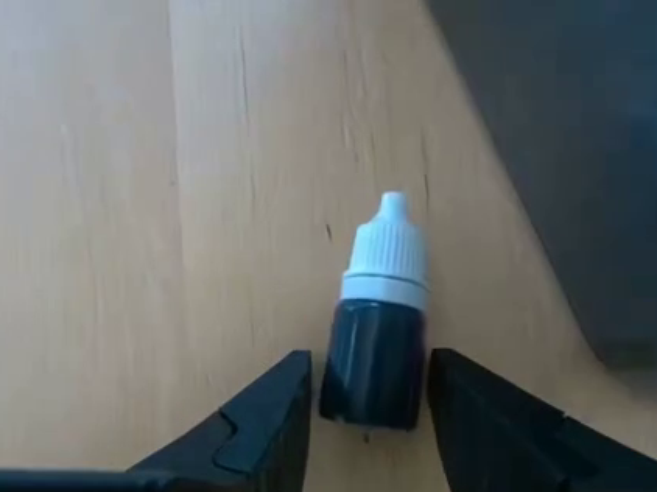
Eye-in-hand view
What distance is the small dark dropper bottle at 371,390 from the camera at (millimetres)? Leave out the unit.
91

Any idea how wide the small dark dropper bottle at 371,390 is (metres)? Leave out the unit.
0.016

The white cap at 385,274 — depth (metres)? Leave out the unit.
0.095

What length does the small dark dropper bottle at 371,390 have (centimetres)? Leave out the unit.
4.8

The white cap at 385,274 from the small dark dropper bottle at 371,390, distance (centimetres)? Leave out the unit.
2.2

